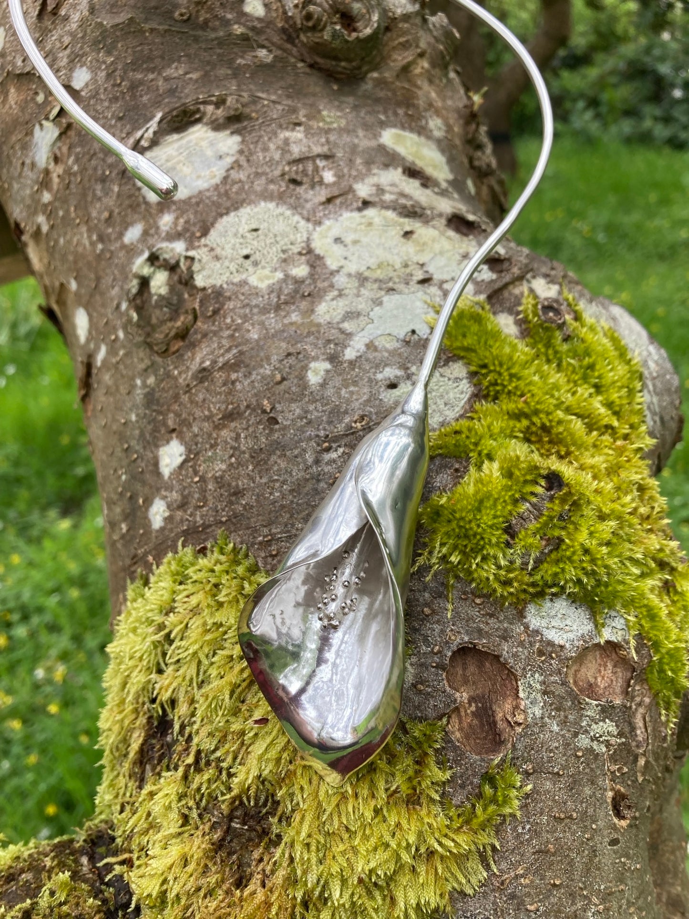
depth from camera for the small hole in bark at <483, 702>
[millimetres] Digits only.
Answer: 216
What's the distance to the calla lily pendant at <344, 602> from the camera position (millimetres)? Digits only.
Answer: 220
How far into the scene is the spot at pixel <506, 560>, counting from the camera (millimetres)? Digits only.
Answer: 222
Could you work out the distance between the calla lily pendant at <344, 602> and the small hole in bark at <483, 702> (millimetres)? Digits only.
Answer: 38
